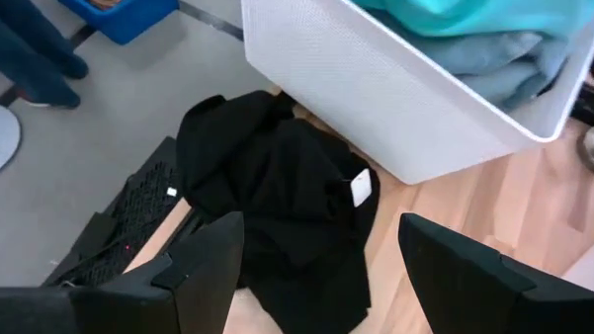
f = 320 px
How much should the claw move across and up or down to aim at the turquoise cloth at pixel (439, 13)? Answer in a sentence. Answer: It needs 0.114 meters right and 0.090 meters up.
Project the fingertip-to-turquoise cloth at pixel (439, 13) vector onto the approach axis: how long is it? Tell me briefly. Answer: Around 0.207 meters forward.
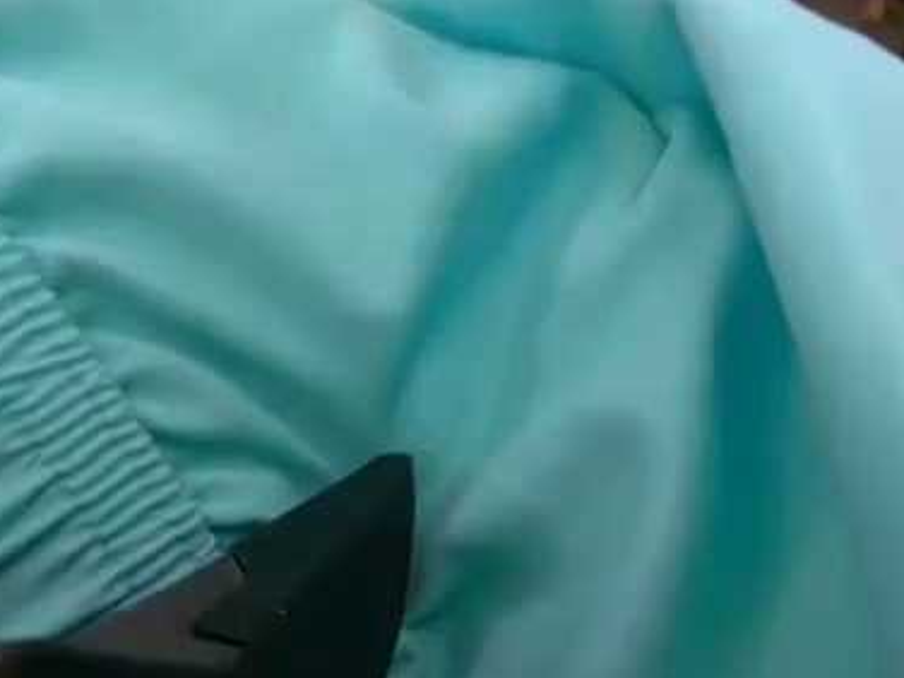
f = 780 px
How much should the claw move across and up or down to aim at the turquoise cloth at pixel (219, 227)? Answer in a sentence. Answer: It needs 0.060 meters left and 0.032 meters up.
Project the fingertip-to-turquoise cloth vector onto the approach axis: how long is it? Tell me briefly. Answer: Around 0.029 meters forward.
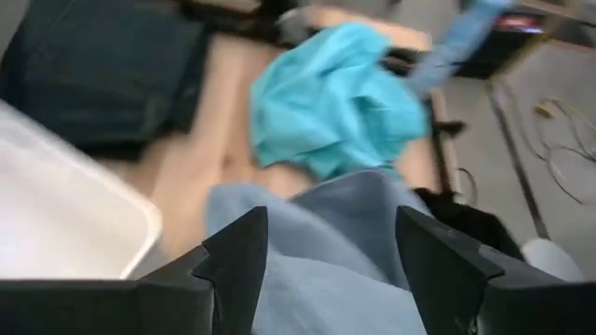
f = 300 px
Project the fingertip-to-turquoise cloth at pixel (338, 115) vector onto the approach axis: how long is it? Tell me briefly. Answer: Around 0.403 meters forward.
